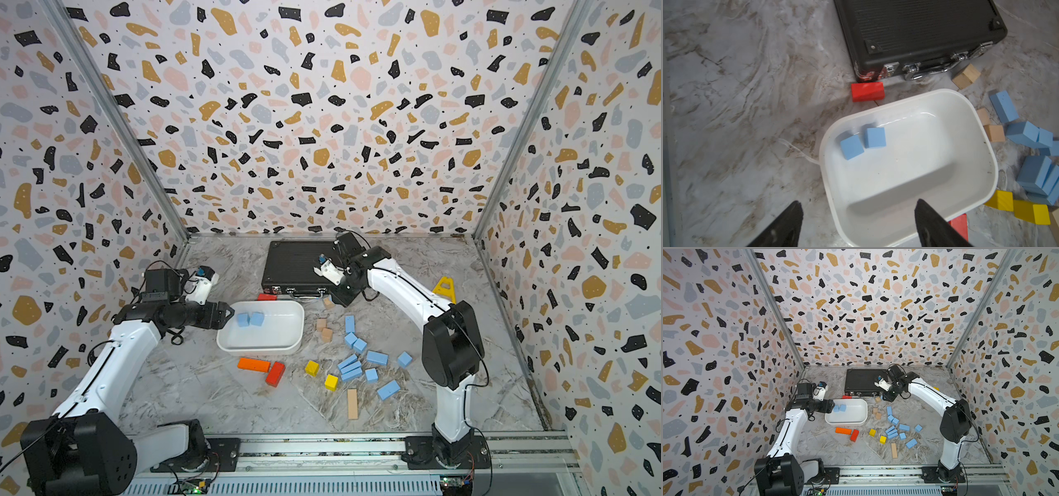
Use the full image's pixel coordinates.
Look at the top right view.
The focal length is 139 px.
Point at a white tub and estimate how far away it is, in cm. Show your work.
Pixel: (983, 149)
Endpoints: (826, 195), (990, 144)
Size in pixels = √((990 − 826)² + (195 − 144)²) = 172 px
Physical size ≈ 24.6 cm
Distance = focal length × physical size ÷ size in pixels = 139 × 24.6 ÷ 172 = 19.9 cm
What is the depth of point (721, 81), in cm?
23.8
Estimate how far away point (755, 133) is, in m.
0.230
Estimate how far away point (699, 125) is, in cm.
22.1
